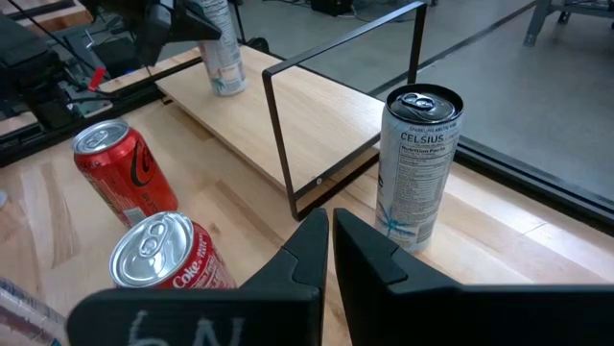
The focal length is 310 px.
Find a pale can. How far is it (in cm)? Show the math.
Location: (423, 109)
Edges: (378, 162), (448, 172)
Apparent span = sqrt((448 - 378)^2 + (172 - 162)^2) = 71 px
Physical span ≈ 5.2 cm
Depth = focal length * physical span / apparent span = 310 * 5.2 / 71 = 22.7 cm
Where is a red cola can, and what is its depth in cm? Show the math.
Location: (165, 256)
Edges: (114, 249), (215, 250)
Apparent span = sqrt((215 - 114)^2 + (250 - 249)^2) = 101 px
Physical span ≈ 6.3 cm
Depth = focal length * physical span / apparent span = 310 * 6.3 / 101 = 19.3 cm
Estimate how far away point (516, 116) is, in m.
1.77
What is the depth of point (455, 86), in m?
2.06
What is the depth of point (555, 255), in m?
0.29
